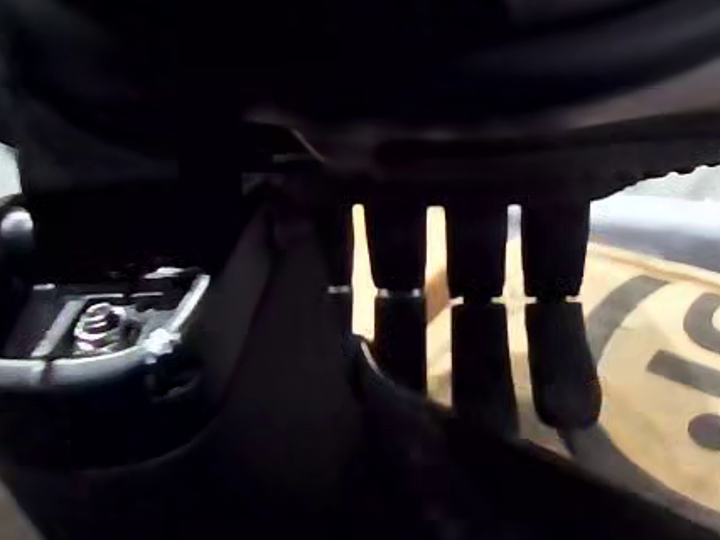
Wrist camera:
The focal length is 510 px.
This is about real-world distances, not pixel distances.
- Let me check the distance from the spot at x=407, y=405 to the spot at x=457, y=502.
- Roughly 0.6 inches.
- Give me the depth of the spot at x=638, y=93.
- Roughly 2.3 inches.
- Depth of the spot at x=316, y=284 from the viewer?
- Roughly 2.7 inches.
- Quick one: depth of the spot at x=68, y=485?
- Roughly 2.1 inches.
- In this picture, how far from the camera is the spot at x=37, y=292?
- Roughly 2.6 inches.
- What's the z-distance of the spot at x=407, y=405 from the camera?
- Roughly 2.9 inches.
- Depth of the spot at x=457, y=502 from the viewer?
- Roughly 2.7 inches.
